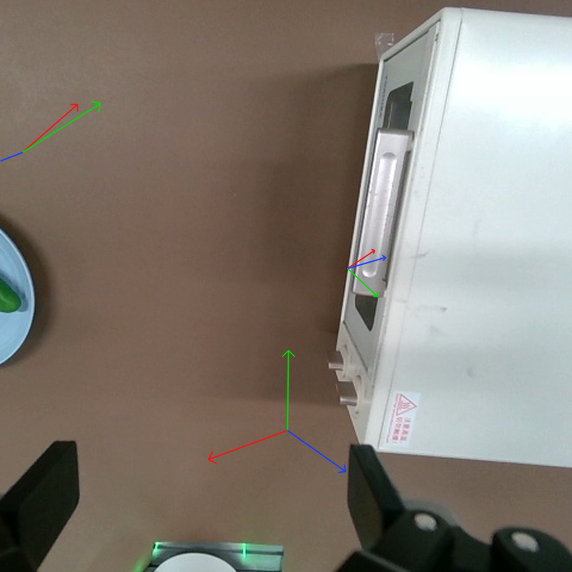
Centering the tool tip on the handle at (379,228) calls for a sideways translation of 111mm right.
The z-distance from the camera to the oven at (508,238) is 349mm.
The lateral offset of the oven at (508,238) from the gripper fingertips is 206mm right.
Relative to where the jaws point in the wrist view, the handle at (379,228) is 72mm up.
